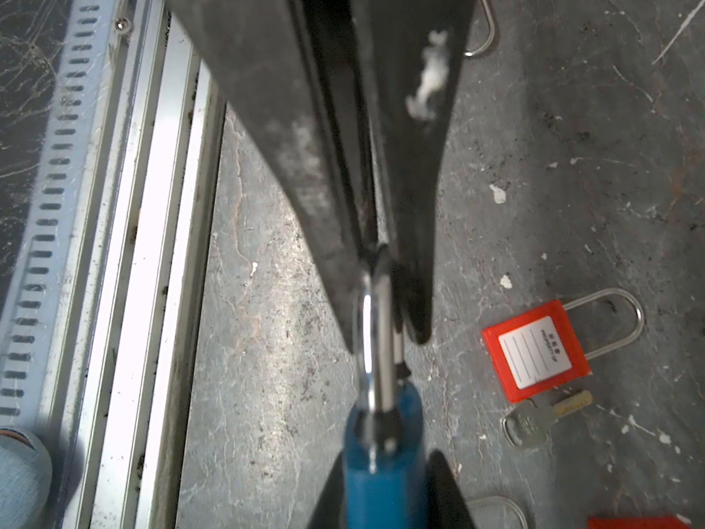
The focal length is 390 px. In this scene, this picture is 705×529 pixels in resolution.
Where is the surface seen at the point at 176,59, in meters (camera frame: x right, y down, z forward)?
(-0.131, -0.146, 0.300)

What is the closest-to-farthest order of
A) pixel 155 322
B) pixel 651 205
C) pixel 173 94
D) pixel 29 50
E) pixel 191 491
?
pixel 651 205 → pixel 191 491 → pixel 155 322 → pixel 173 94 → pixel 29 50

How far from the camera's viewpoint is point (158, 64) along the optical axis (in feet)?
1.01

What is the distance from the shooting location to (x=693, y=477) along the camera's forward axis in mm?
194

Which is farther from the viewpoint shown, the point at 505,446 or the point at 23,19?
the point at 23,19

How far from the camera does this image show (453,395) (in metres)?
0.23

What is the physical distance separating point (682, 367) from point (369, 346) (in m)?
0.23

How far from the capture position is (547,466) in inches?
8.30

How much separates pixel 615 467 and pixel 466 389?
0.09 metres

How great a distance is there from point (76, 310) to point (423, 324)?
28.9 centimetres

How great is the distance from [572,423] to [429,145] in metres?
0.21

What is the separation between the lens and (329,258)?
7.1 centimetres

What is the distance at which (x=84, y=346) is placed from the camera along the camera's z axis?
28.0 centimetres

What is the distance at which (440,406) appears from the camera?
0.745ft

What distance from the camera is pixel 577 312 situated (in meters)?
0.22

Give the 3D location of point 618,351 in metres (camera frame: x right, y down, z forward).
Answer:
(0.153, 0.046, 0.209)

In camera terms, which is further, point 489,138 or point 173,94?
point 173,94
